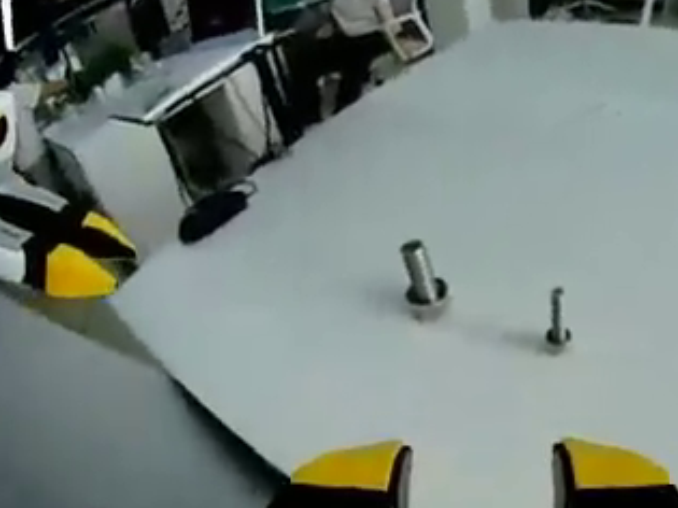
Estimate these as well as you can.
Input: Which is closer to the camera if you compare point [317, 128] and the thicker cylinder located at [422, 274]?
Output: The thicker cylinder located at [422, 274]
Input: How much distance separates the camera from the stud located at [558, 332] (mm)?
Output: 285 mm
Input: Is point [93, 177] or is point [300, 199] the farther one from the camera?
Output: Point [93, 177]
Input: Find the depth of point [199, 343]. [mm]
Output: 447 mm
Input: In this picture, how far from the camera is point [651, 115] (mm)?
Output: 507 mm
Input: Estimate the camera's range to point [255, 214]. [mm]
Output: 619 mm
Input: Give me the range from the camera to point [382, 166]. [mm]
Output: 606 mm
